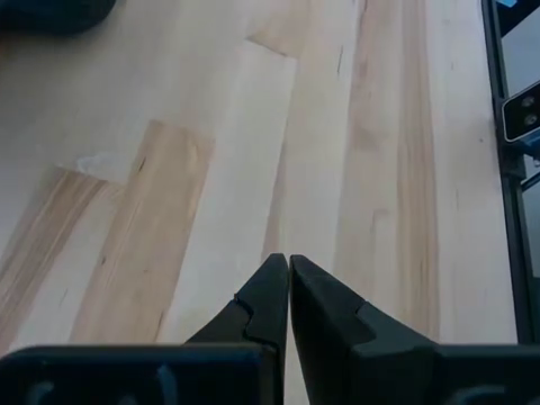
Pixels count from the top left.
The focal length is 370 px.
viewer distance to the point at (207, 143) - 24 cm
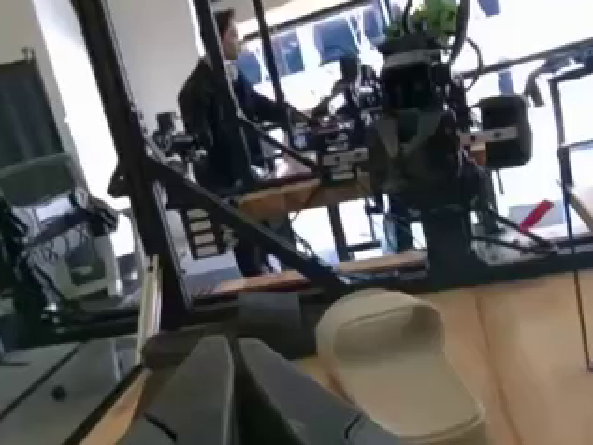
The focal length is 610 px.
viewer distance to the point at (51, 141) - 323 cm
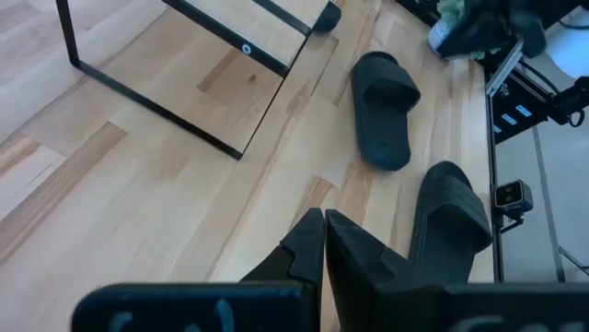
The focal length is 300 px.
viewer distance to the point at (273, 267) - 6 cm
